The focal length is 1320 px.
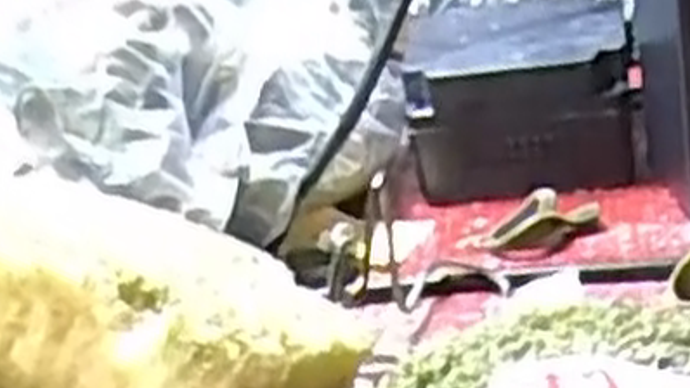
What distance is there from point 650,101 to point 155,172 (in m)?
0.175

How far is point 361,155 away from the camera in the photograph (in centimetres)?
44.9

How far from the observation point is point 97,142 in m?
0.382

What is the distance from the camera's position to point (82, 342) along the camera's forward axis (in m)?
0.274

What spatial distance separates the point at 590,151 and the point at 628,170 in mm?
19

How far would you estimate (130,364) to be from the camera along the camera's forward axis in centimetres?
27.1

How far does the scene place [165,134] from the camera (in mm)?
388

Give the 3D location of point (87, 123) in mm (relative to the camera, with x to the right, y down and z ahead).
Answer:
(-70, -19, 383)

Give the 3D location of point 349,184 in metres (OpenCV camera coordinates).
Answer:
(0.002, -0.003, 0.450)

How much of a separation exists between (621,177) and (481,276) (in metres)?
0.083

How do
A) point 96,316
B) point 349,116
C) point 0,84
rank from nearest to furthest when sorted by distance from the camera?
point 96,316, point 0,84, point 349,116

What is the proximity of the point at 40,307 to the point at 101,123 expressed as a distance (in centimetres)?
12.0

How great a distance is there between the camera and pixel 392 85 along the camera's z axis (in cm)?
46.8

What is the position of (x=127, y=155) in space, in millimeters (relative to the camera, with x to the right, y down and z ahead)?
(-60, -10, 382)

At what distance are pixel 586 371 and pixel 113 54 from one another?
0.620ft

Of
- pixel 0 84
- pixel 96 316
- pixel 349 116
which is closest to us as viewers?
pixel 96 316

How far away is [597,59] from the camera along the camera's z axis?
1.455 feet

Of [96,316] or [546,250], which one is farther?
[546,250]

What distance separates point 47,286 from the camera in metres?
0.269

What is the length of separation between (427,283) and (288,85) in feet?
0.264

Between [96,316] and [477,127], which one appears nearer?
[96,316]

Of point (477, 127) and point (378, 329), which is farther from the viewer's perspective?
point (477, 127)

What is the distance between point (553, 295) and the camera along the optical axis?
0.385 m
